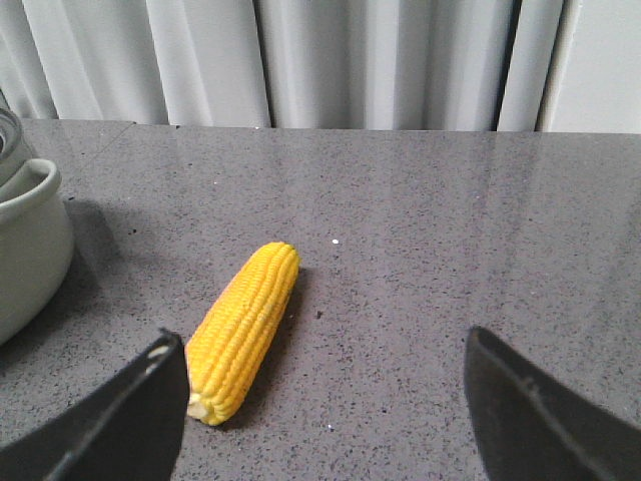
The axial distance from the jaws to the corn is 6.7 inches.
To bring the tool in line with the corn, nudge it left.
